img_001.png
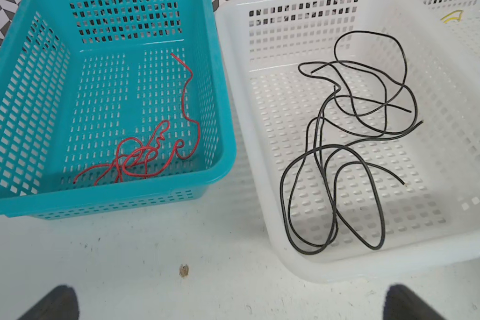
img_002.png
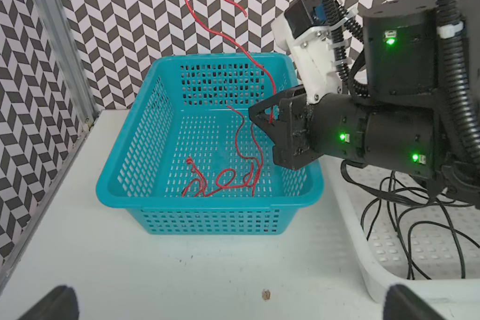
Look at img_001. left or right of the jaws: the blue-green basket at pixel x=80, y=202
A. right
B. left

B

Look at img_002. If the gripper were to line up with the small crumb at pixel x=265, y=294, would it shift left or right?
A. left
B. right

B

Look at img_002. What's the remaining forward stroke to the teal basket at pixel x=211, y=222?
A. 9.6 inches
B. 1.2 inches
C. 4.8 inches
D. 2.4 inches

A

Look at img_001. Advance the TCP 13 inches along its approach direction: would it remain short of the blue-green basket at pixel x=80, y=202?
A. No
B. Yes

A

